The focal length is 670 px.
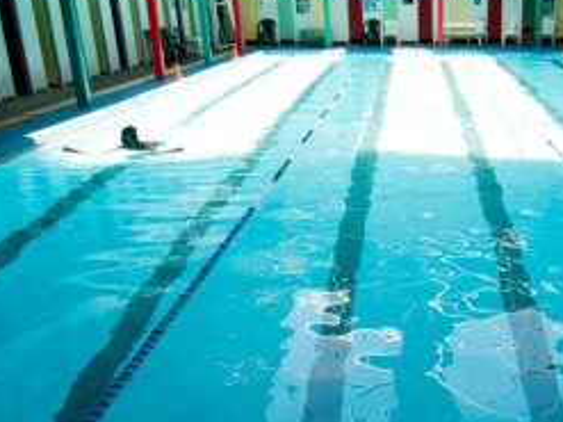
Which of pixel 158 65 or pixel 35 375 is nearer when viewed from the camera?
pixel 35 375

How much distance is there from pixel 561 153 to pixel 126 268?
215 inches

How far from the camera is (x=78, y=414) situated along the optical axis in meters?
3.50

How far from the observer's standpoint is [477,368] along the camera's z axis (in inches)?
141

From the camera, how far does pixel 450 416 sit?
3.19m

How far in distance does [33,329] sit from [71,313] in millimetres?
261

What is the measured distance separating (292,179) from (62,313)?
3371mm

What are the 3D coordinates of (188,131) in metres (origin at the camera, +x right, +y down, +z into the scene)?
(-1.33, -1.18, 10.13)

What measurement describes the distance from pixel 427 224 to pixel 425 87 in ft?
27.1

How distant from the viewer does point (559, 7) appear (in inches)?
900

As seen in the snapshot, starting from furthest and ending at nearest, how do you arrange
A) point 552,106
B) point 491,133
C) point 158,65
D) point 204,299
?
point 158,65 > point 552,106 > point 491,133 > point 204,299

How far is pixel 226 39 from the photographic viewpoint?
25.3 meters

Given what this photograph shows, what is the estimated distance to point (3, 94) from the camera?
12164 millimetres

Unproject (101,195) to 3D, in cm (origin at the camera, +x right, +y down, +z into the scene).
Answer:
(-180, -16, 714)

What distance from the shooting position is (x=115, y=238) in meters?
5.92

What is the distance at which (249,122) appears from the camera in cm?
1065

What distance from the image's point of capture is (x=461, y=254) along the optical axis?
5110 millimetres

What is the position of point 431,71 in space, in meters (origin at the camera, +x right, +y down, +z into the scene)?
(3.70, -3.38, 15.91)

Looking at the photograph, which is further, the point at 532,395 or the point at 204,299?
the point at 204,299

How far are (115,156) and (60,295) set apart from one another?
4.06m

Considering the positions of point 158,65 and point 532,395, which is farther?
point 158,65

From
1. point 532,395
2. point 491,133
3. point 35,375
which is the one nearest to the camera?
point 532,395

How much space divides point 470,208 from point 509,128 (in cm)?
386
